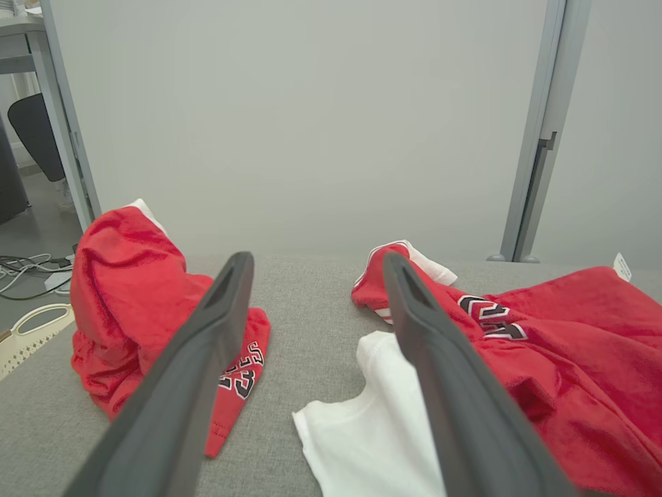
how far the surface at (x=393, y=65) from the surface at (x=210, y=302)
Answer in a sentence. It comes to 67.6 cm.
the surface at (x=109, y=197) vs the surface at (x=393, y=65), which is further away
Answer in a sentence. I'd go with the surface at (x=109, y=197).
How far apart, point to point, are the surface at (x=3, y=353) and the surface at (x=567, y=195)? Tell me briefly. Close to 114.8 cm.
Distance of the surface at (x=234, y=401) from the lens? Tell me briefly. 23.9 cm.
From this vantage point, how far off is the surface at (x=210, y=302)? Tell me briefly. 8.3 cm, roughly.
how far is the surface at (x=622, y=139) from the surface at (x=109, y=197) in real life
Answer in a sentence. My estimate is 116.0 cm.
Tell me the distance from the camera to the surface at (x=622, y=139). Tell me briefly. Somewhere near 62.3 cm.
